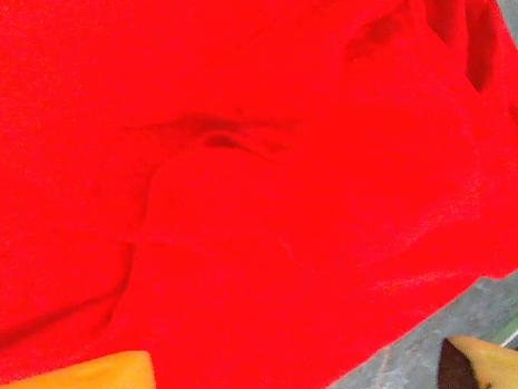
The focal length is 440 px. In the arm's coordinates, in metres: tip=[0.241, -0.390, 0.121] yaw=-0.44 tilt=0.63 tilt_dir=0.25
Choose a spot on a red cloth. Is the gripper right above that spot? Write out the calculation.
Red cloth: pixel (235, 153)
Spot straight below the gripper: (184, 273)
Error right in the image ≈ 0.022 m
Error up in the image ≈ 0.048 m
Image right, in the arm's axes = (cos(yaw), sin(yaw)) = (cos(-0.44), sin(-0.44)) = (0.905, -0.426)
Image up, in the arm's axes = (-sin(yaw), cos(yaw)) = (0.426, 0.905)
Move = error right × image right + error up × image up = 0.022 × (0.905, -0.426) + 0.048 × (0.426, 0.905) = (0.040, 0.034) m
Target = tip + move = (0.241, -0.390) + (0.040, 0.034) = (0.281, -0.356) m
Length of the move = √(0.040² + 0.034²) = 0.052 m
Lined up (within 0.02 m)? 0.052 ≥ 0.02, so no
